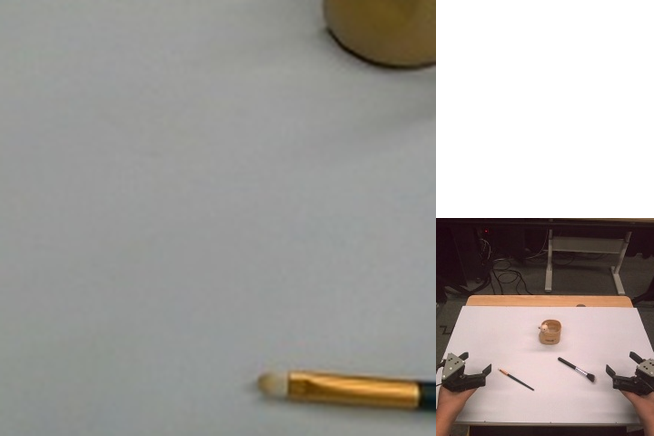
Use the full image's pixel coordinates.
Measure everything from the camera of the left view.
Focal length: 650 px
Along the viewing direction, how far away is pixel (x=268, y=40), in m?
Its depth is about 0.336 metres.
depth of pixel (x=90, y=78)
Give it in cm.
I'd say 29.8 centimetres.
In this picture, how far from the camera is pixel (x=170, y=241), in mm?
That's 227 millimetres.
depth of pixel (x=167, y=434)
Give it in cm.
Close to 17.7 centimetres.
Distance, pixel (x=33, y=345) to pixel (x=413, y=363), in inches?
Just about 4.4 inches.
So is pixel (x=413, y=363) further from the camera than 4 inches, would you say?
Yes.
